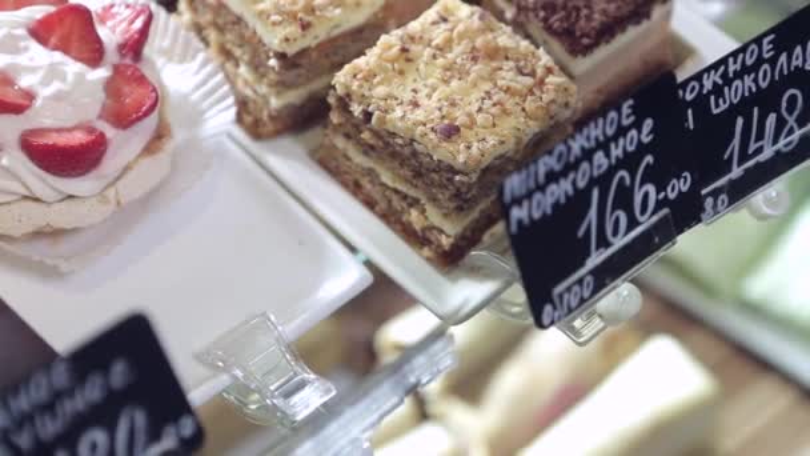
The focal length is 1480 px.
- the spot at pixel <360, 336> to the spot at pixel <115, 19> depth separation: 17.0 centimeters.
- which nearer the sliced strawberry @ <64, 150> or the spot at pixel <601, 90>: The sliced strawberry @ <64, 150>.
- the black price tag @ <602, 203> depth value: 49.1 centimeters.
